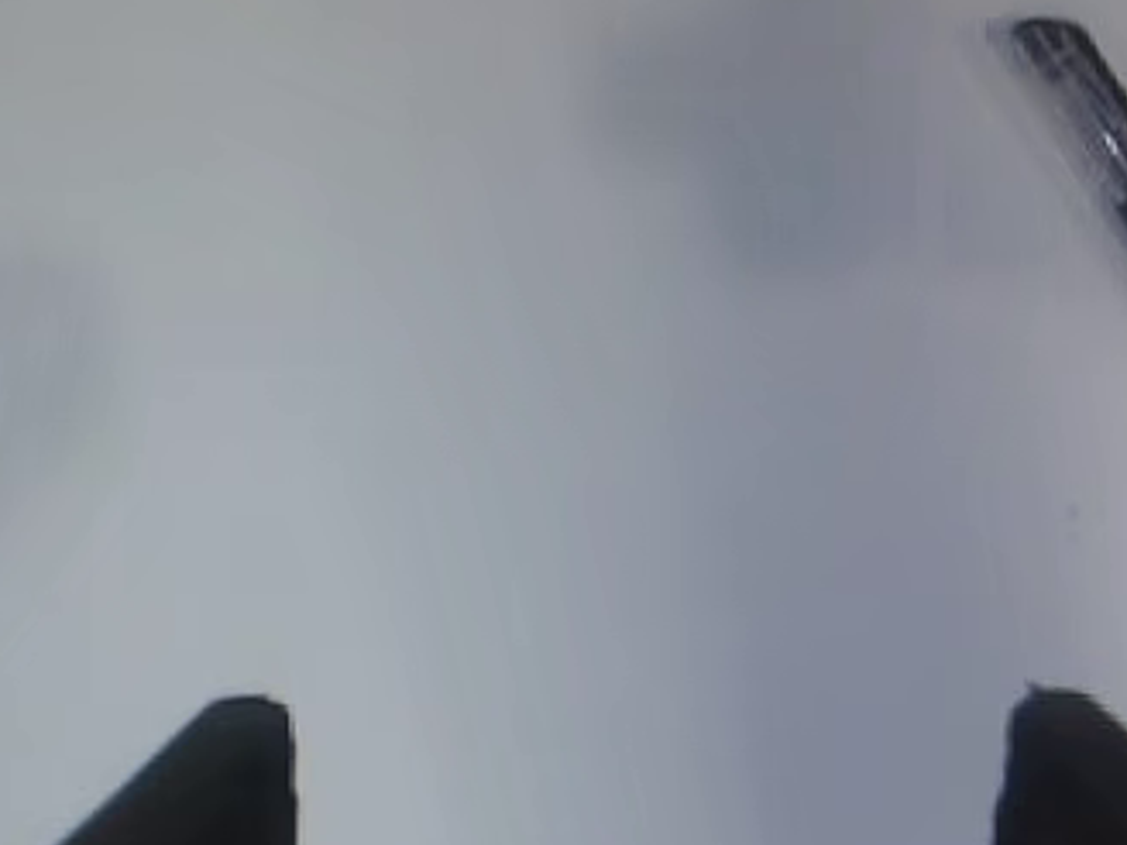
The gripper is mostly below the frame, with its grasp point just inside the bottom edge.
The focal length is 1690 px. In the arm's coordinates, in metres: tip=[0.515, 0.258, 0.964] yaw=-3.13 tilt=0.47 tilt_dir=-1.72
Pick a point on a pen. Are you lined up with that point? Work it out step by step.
Pen: at (1121, 152)
Going straight down, the gripper lands at: (546, 644)
Gap right in the image ≈ 0.107 m
Gap up in the image ≈ 0.093 m
Image right, in the arm's axes = (cos(yaw), sin(yaw)) = (cos(-3.13), sin(-3.13)) = (-1.000, -0.012)
Image up, in the arm's axes = (-sin(yaw), cos(yaw)) = (0.012, -1.000)
Move = gap right * image right + gap up * image up = 0.107 * (-1.000, -0.012) + 0.093 * (0.012, -1.000) = (-0.106, -0.094) m
Goal = tip + move = (0.515, 0.258) + (-0.106, -0.094) = (0.409, 0.164) m
Distance to move = sqrt((-0.106)^2 + (-0.094)^2) = 0.142 m
Lined up (within 0.02 m)? 0.142 >= 0.02, so no
